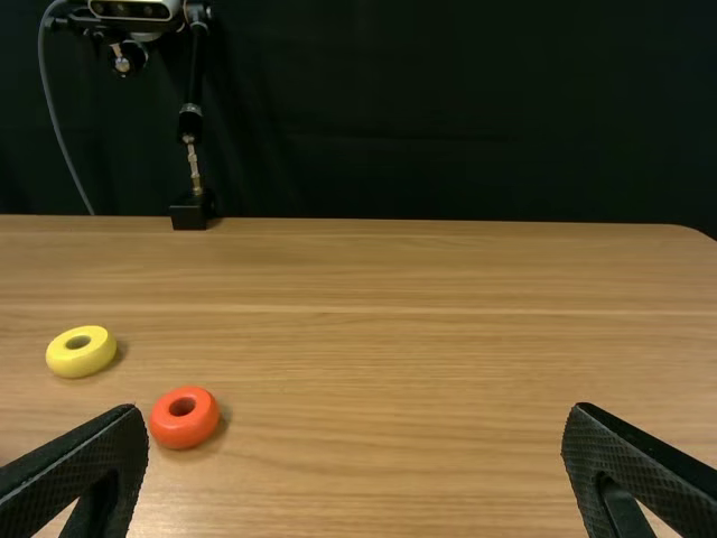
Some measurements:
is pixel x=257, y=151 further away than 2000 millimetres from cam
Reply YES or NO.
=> NO
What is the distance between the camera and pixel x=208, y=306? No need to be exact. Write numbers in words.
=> four hundred twenty-six millimetres
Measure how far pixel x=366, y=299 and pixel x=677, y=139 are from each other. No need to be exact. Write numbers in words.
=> five hundred eighty millimetres
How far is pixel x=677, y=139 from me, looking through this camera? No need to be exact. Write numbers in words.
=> six hundred sixty millimetres
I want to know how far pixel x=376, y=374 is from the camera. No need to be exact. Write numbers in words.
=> three hundred forty-four millimetres
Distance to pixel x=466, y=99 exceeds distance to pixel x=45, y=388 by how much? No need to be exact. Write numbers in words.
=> three hundred nineteen millimetres
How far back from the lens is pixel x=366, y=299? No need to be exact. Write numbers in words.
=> four hundred forty-one millimetres
